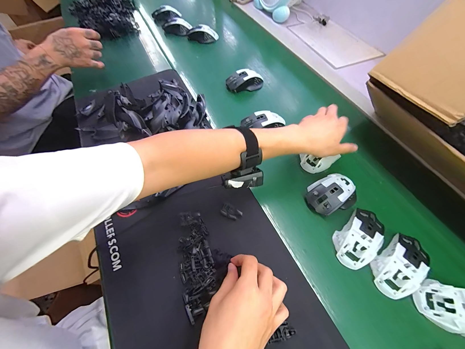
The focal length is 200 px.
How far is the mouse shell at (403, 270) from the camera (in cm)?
33.1
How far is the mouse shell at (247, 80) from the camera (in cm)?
59.0
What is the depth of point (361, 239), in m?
0.336
